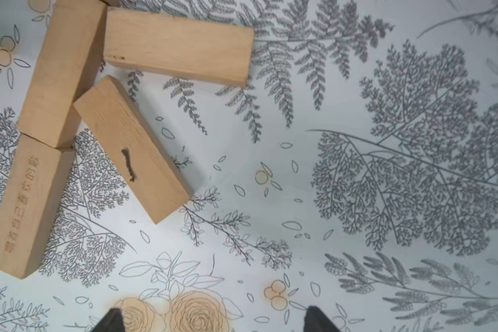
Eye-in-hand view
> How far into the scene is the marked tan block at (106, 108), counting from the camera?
139 mm
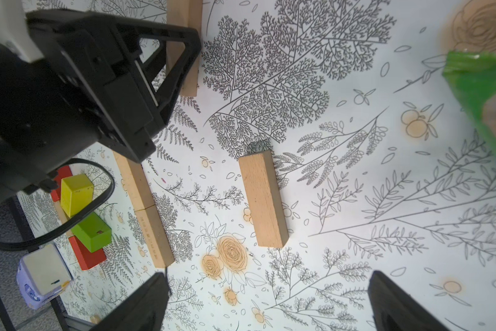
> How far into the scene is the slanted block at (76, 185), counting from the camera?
321 mm
